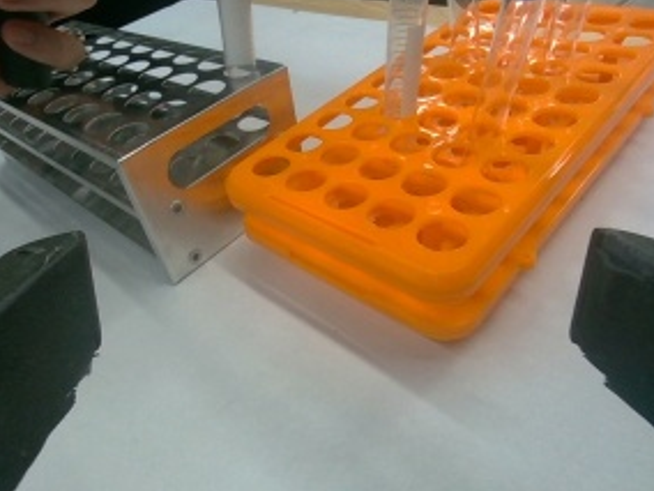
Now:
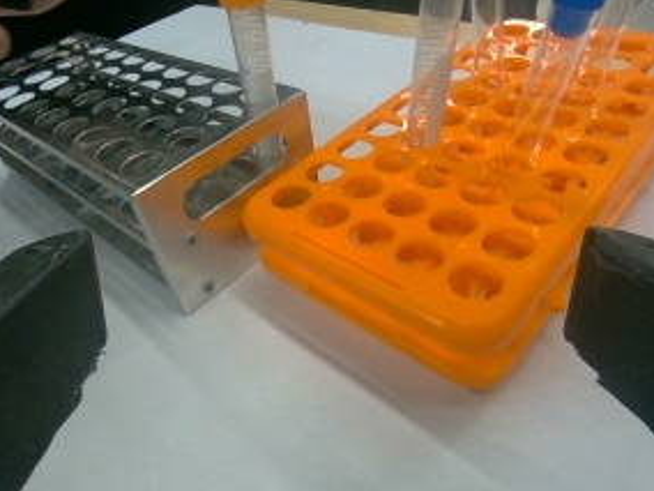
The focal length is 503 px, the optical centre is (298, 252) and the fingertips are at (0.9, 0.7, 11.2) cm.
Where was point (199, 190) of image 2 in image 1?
[184, 159]
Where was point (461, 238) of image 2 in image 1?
[431, 197]
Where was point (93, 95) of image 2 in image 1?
[83, 76]
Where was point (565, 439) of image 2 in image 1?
[530, 386]
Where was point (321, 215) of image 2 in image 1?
[299, 181]
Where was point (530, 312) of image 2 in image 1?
[495, 263]
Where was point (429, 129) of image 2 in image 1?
[405, 101]
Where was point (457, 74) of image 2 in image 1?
[437, 51]
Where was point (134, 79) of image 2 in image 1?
[123, 60]
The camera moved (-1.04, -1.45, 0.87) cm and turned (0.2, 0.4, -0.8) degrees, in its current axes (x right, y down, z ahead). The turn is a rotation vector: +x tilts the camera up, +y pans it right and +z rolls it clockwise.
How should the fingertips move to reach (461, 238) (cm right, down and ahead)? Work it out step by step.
Same point in image 1: (431, 197)
Lens distortion: small
With the camera's turn undone = (431, 197) rotated by (-0.2, -0.4, 0.8) degrees = (428, 201)
Disparity in y = 201 - 238 = -37 px
Pixels from centre = 201 - 252 = -51 px
Depth = (focal length * move down - pixels from centre * move ahead) / disparity = (503 * (-1.45) - (-51) * 0.87) / (-37) = (-729.35 - (-44.37)) / (-37) = -684.98 / (-37) = 18.5 cm
Right of the camera = (x - centre x) * depth / focal length = (461 - 298) * 18.5 / 503 = 6.0 cm
Down from the camera = (y - centre y) * depth / focal length = (238 - 252) * 18.5 / 503 = -0.5 cm
Offset = (right, down, depth) - fingertips = (6.0, -0.5, 18.5) - (0.9, 0.7, 11.2) = (5.1, -1.2, 7.3) cm
Is that point where the fingertips would close? no
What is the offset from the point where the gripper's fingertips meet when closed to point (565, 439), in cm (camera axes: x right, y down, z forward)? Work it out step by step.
Same point in image 1: (530, 386)
Lens distortion: small
With the camera's turn undone = (530, 386) rotated by (-0.2, -0.4, 0.8) degrees = (524, 391)
Disparity in y = 391 - 439 = -48 px
Pixels from centre = 391 - 252 = 139 px
Depth = (focal length * move down - pixels from centre * move ahead) / disparity = (503 * (-1.45) - 139 * 0.87) / (-48) = (-729.35 - 120.93) / (-48) = -850.28 / (-48) = 17.7 cm
Right of the camera = (x - centre x) * depth / focal length = (565 - 298) * 17.7 / 503 = 9.4 cm
Down from the camera = (y - centre y) * depth / focal length = (439 - 252) * 17.7 / 503 = 6.6 cm
Offset = (right, down, depth) - fingertips = (9.4, 6.6, 17.7) - (0.9, 0.7, 11.2) = (8.5, 5.9, 6.5) cm
Is that point where the fingertips would close? no
